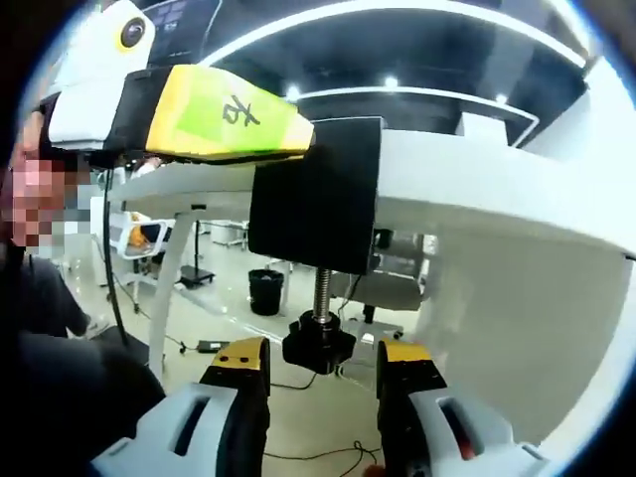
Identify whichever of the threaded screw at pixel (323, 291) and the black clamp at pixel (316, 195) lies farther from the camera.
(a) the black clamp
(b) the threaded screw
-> b
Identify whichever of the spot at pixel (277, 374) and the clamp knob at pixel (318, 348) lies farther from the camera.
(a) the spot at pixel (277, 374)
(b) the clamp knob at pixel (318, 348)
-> a
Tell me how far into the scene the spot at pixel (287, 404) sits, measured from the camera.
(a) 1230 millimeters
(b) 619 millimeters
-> b
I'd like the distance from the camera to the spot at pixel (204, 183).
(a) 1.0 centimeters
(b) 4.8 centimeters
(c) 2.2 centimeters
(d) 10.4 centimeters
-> d
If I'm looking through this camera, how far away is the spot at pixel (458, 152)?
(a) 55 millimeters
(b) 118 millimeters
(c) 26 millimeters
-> a
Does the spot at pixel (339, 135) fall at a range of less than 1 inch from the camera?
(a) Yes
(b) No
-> b
